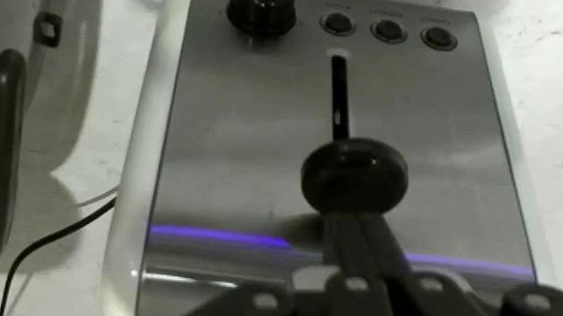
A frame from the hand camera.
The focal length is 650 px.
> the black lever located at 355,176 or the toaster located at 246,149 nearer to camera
The black lever
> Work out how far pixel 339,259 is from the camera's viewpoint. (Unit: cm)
Around 14.5 centimeters
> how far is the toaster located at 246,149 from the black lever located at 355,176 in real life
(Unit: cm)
Around 5.7 centimeters
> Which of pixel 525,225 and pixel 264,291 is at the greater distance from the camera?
Pixel 525,225
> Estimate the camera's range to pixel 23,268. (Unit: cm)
Around 55.9 centimeters
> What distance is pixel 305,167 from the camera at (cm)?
Around 20.0 centimeters
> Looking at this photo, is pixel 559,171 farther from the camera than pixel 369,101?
Yes
